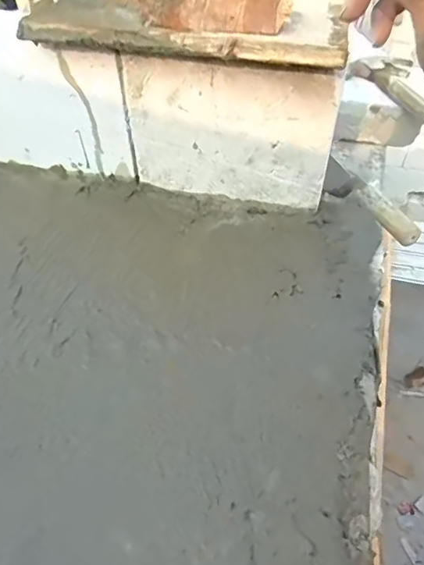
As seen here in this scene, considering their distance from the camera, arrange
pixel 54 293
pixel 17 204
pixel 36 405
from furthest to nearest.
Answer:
pixel 17 204 > pixel 54 293 > pixel 36 405

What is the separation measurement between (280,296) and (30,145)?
0.394 m

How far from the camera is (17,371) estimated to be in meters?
0.417

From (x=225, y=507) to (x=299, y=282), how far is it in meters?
0.249

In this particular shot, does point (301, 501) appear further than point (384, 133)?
No

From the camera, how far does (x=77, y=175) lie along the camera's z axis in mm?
620

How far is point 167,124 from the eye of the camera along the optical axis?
524 mm

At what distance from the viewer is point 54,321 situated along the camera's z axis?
1.502 ft

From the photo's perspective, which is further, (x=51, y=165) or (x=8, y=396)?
(x=51, y=165)

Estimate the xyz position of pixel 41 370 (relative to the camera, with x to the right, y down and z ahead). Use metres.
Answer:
(-0.158, 0.082, 0.417)

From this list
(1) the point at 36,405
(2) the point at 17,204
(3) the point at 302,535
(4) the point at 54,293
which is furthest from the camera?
(2) the point at 17,204

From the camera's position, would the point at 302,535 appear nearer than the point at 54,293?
Yes

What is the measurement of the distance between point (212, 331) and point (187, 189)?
0.220 meters

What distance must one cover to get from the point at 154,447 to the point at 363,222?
0.369 metres

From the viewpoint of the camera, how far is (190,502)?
1.102ft

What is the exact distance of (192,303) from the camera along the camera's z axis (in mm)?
468

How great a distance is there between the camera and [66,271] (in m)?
0.509

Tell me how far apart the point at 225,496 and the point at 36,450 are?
0.160 meters

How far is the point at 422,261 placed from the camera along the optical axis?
2.117m

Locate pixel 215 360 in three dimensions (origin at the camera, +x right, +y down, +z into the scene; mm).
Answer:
(3, 75, 423)

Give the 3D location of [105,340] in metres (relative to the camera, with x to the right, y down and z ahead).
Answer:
(-0.105, 0.057, 0.440)

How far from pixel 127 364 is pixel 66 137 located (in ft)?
1.070

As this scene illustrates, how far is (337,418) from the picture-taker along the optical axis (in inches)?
14.97
